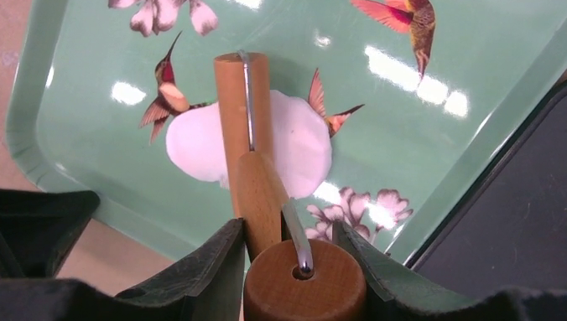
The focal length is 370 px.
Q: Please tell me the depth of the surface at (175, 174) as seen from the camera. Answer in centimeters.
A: 28.4 centimeters
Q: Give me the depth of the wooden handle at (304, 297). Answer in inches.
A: 3.3 inches
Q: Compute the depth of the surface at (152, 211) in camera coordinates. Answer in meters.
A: 0.300 meters
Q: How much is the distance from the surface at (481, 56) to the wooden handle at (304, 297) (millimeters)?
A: 213 millimeters
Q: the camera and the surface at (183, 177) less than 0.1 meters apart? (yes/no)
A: No
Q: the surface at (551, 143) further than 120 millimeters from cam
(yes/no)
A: Yes
